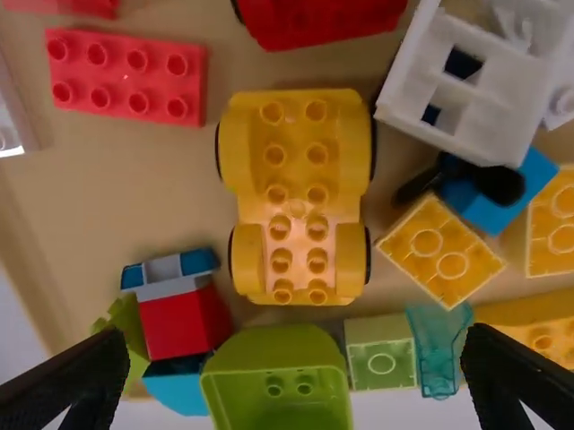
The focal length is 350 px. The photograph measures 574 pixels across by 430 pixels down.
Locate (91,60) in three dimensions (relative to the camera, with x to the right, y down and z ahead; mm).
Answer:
(-83, -64, 141)

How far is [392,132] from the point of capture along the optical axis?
15.4cm

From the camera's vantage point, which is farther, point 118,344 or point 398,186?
point 398,186

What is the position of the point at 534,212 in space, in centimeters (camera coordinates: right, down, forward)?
(9.8, -0.2, 14.2)

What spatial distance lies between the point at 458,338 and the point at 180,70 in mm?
174

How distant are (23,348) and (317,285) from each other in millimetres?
204

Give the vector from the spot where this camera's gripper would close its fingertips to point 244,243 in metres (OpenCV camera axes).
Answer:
(-0.022, -0.024, 0.057)

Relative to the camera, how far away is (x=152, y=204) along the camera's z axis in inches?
6.90

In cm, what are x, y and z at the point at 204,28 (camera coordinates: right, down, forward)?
(-3.8, -7.9, 14.4)

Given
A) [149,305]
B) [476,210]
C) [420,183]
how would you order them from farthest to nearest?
[149,305]
[420,183]
[476,210]

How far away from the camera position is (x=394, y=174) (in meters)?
0.161

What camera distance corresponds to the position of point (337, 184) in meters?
0.141

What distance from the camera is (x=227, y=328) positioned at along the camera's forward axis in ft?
0.621

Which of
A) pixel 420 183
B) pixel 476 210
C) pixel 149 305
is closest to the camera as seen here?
pixel 476 210

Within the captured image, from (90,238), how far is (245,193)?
0.099m

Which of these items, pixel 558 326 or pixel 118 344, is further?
pixel 558 326

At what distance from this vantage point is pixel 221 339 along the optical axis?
7.12 inches

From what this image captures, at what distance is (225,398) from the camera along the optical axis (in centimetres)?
16.6

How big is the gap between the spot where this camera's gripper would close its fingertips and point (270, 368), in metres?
0.059

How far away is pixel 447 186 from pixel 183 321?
0.440 ft

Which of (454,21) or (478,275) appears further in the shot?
(478,275)

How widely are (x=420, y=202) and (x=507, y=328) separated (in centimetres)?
8.2

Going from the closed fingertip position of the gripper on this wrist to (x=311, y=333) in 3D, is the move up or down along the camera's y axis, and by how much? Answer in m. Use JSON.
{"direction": "down", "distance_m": 0.021}

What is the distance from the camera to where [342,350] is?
7.20 inches

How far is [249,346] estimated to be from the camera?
165 millimetres

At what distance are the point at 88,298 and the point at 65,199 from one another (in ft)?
0.199

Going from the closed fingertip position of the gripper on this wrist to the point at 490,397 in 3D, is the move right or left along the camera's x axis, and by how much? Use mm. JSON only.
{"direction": "right", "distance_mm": 47}
